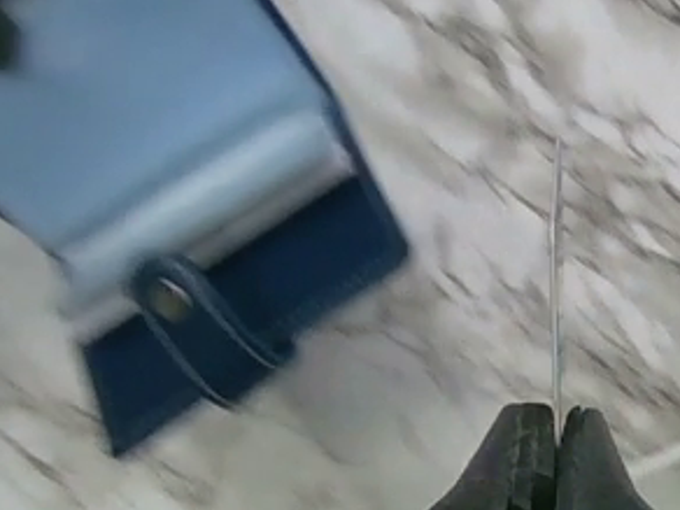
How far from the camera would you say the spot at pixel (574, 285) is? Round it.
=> From the lens, the spot at pixel (574, 285) is about 38 cm away.
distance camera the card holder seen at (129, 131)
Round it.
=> In this image, the depth of the card holder seen at (129, 131) is roughly 31 cm.
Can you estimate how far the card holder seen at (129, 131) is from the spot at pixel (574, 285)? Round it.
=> The card holder seen at (129, 131) lies at a distance from the spot at pixel (574, 285) of about 17 cm.
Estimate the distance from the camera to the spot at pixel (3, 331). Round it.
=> The distance between the camera and the spot at pixel (3, 331) comes out to 42 cm.
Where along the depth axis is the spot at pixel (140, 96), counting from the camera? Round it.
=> Relative to the camera, the spot at pixel (140, 96) sits at a depth of 31 cm.
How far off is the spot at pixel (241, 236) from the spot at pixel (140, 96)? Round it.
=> Measured in 3D, the distance from the spot at pixel (140, 96) to the spot at pixel (241, 236) is 5 cm.
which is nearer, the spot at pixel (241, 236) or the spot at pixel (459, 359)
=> Checking the spot at pixel (241, 236) against the spot at pixel (459, 359), the one with less depth is the spot at pixel (241, 236).
